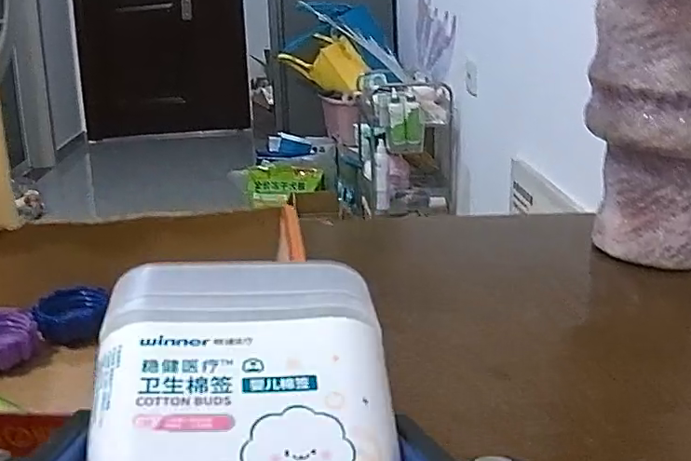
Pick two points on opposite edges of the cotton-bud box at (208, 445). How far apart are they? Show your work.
True size ≈ 5.4 cm
Edge pixels: (88, 446), (399, 444)
Size in pixels = √((399 - 88)² + (446 - 444)²) = 311 px
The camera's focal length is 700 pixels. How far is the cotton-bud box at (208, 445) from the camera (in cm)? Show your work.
Depth = focal length × true size / size in pixels = 700 × 5.4 / 311 = 12.2 cm
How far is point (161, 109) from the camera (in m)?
4.616
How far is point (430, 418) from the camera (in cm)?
33.3
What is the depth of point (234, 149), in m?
4.310
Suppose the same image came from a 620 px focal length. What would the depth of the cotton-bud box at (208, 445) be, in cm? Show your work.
Depth = focal length × true size / size in pixels = 620 × 5.4 / 311 = 10.8 cm
